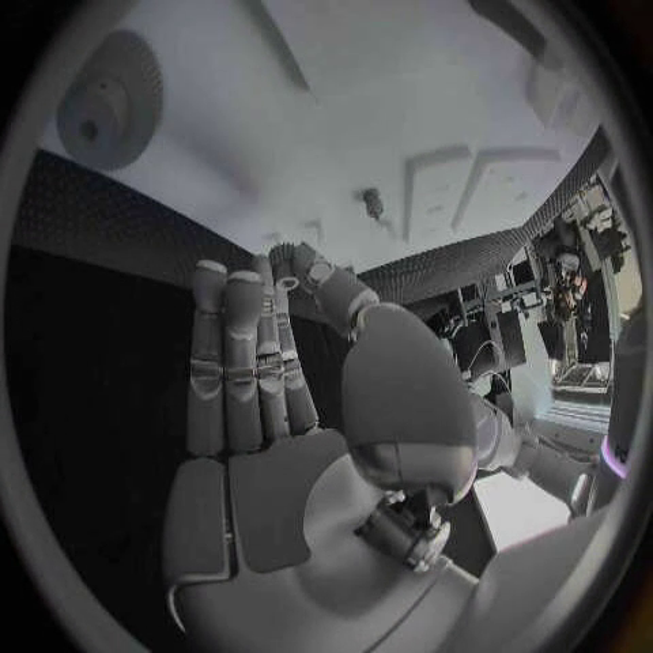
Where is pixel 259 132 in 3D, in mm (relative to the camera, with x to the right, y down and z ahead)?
(-34, -84, 76)

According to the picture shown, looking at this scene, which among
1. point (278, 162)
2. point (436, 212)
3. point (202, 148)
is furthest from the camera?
point (436, 212)

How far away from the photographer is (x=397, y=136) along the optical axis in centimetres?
8.7

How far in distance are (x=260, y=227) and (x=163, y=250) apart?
10.2 cm

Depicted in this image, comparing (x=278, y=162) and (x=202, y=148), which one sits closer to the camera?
(x=202, y=148)

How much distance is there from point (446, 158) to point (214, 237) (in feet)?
0.66

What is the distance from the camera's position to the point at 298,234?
17.3 cm

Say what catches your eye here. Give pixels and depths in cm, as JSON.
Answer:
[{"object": "small peg", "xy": [372, 200], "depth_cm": 13.1}, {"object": "board", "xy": [271, 124], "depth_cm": 7.3}]

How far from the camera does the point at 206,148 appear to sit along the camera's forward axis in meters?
0.07

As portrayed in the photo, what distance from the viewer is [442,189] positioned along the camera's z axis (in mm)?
122

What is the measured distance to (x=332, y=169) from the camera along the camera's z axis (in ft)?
0.36

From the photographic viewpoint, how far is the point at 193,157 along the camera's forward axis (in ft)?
0.24

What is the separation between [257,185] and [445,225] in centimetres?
20.8

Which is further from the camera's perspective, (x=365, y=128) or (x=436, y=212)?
(x=436, y=212)

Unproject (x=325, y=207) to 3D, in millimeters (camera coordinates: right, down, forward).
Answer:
(4, -81, 145)

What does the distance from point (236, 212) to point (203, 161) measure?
0.05 m

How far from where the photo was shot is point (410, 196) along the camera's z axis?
0.13 meters

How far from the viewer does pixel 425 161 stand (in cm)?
10.0
